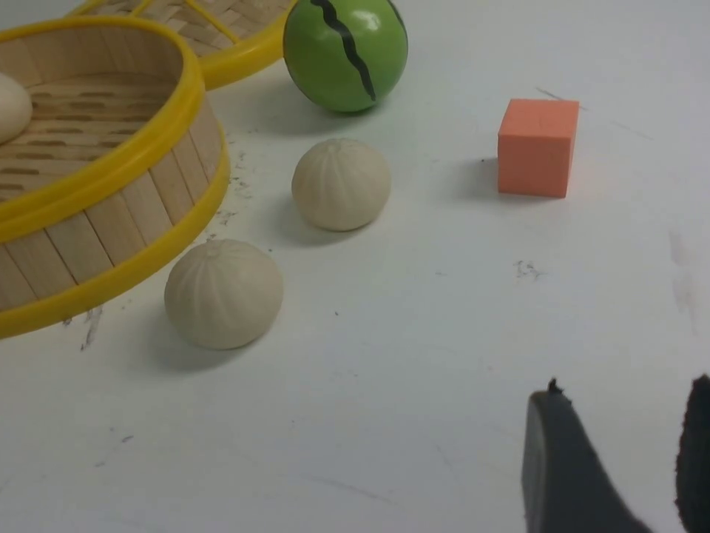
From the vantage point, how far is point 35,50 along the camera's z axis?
0.447 metres

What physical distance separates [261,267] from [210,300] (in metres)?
0.026

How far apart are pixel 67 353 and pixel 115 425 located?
58 mm

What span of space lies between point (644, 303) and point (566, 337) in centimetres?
3.6

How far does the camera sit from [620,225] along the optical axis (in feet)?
1.012

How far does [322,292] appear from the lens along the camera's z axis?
31.4cm

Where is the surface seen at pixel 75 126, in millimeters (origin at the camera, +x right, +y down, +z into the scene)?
(-172, -86, 419)

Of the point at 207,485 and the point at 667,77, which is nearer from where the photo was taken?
the point at 207,485

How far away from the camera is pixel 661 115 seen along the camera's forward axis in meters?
0.365

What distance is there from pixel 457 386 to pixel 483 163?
150mm

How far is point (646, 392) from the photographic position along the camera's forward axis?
9.52 inches

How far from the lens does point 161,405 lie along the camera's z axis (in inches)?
11.08

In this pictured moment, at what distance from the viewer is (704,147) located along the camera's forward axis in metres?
0.339

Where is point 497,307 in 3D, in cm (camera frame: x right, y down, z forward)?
(6.1, 1.8, 28.6)

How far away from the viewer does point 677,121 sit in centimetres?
35.9

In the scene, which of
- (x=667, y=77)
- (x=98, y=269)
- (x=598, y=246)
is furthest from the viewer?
(x=667, y=77)

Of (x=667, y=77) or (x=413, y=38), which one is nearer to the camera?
(x=667, y=77)

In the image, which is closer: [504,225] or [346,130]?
[504,225]

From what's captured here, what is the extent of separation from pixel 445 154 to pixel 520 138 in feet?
0.223

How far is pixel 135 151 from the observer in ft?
1.037

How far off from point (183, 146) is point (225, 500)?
0.181 m

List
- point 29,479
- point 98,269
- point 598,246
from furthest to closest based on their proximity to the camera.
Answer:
point 98,269, point 598,246, point 29,479

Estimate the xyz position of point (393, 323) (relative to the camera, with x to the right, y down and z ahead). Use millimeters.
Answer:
(17, 25, 291)
